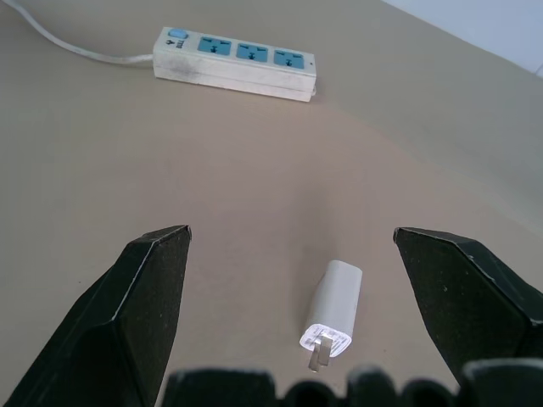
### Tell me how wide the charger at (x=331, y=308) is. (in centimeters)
2.9 cm

